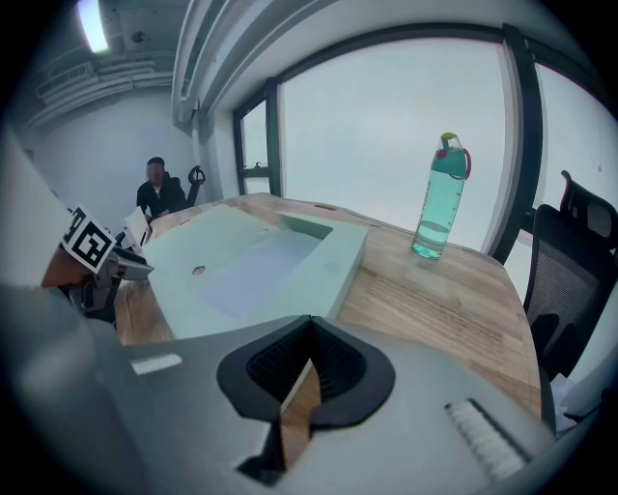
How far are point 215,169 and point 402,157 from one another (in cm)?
220.6

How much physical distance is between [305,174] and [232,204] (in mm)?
659

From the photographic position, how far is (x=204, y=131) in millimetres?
1653

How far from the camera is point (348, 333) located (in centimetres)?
8.0

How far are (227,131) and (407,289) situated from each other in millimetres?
2376

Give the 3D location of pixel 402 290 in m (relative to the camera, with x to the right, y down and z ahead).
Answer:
(0.151, 0.077, 0.212)

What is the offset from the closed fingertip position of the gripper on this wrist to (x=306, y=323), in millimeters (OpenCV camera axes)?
(4, 4, -10)

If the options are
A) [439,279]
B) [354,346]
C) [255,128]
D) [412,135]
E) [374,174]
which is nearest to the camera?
[354,346]

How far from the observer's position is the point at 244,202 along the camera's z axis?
2.518ft

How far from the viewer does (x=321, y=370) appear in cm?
8.8

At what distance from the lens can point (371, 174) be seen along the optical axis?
77.0cm

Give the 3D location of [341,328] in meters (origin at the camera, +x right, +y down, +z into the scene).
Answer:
(0.020, 0.056, 0.087)

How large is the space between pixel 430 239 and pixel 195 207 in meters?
1.121

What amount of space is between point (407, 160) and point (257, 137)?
1543mm

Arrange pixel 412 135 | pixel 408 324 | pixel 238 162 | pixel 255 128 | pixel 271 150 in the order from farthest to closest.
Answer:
pixel 238 162, pixel 255 128, pixel 271 150, pixel 412 135, pixel 408 324

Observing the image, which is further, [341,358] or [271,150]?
[271,150]

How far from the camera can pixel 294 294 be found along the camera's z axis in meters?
0.142

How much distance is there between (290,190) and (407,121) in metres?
1.080

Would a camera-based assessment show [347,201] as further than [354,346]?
Yes

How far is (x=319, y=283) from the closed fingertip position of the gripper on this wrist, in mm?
50

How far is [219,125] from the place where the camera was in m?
1.370

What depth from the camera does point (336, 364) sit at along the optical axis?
74mm

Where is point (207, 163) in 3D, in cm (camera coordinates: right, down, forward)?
(-170.4, -131.3, 189.8)

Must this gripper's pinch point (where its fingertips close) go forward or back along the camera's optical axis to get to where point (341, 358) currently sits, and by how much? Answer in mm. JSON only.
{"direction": "back", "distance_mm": 35}

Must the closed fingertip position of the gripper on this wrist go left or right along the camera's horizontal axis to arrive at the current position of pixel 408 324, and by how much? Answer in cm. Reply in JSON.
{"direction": "right", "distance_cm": 13.8}

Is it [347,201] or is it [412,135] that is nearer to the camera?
[412,135]

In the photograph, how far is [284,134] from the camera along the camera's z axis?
1126mm
